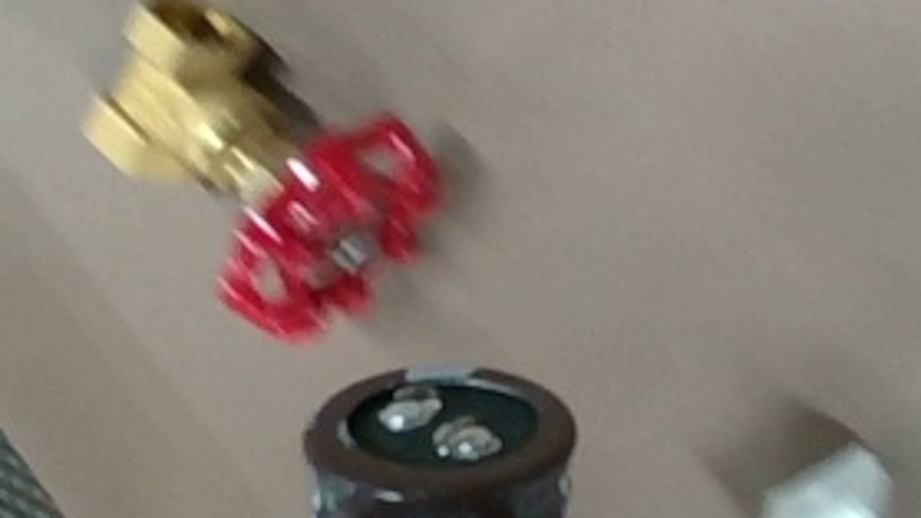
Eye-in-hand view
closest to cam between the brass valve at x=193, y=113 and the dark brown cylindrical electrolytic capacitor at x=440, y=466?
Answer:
The dark brown cylindrical electrolytic capacitor
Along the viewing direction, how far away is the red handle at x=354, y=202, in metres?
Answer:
0.244m
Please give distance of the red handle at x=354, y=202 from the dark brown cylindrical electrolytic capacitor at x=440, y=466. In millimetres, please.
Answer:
117mm
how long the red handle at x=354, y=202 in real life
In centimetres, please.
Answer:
4.8cm
